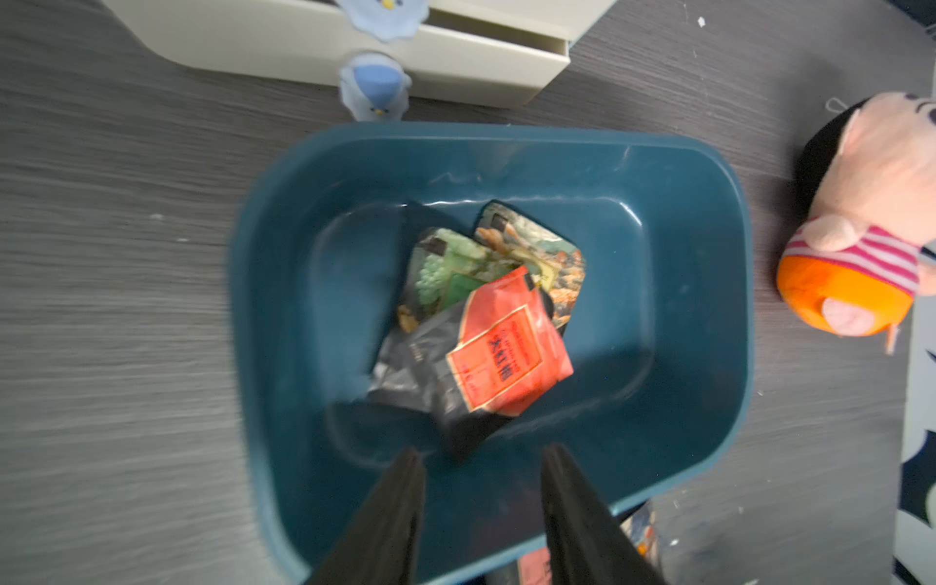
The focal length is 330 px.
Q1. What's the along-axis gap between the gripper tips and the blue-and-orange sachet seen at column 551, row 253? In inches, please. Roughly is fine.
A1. 5 in.

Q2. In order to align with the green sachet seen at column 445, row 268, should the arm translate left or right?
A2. Left.

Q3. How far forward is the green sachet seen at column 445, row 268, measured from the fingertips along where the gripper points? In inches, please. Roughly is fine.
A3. 4 in.

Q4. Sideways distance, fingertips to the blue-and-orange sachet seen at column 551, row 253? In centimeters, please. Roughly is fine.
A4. Right: 5 cm.

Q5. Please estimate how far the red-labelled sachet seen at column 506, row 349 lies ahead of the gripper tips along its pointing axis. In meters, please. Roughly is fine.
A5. 0.06 m.

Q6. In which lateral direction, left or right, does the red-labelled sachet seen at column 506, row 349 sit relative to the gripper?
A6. Right.

